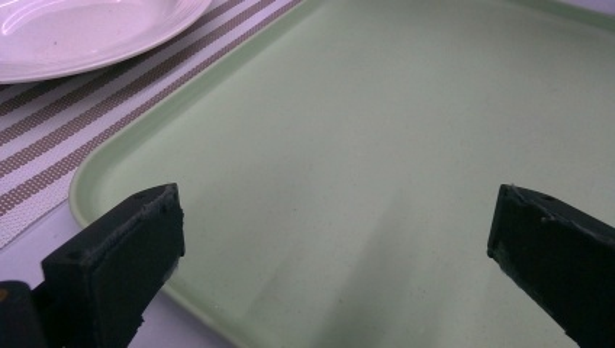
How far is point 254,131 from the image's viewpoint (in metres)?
0.19

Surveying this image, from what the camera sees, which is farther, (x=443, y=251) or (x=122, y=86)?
(x=122, y=86)

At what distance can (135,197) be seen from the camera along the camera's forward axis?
0.251 ft

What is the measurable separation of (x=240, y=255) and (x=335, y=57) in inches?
6.45

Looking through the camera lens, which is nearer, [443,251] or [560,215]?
[560,215]

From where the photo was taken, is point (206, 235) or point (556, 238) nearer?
point (556, 238)

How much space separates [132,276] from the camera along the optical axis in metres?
0.06

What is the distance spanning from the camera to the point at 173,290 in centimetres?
12.5

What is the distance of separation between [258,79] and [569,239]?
0.19m

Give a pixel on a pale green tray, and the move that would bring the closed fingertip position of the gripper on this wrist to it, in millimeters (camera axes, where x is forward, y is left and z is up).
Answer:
(348, 131), offset (79, -15, 32)

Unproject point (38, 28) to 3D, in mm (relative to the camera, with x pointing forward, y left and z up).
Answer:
(227, 195, 106)

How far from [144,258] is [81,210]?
9.9cm

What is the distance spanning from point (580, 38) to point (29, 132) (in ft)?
1.38

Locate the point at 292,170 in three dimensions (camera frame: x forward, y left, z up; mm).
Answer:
(171, 7, 2)

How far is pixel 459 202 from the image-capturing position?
0.17m

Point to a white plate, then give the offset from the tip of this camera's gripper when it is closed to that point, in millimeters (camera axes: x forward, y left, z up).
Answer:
(80, 34), offset (114, 175, 108)

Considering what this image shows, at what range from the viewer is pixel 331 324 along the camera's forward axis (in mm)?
127

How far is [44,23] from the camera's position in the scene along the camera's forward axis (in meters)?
0.23

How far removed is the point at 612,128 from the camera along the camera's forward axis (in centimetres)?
20.8
